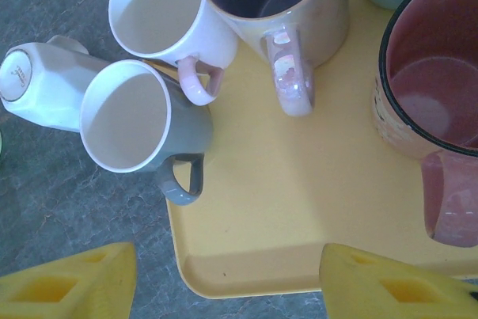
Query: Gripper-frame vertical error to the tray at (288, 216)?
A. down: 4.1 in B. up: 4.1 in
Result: A. down: 4.1 in
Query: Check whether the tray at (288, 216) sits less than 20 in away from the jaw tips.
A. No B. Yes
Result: B. Yes
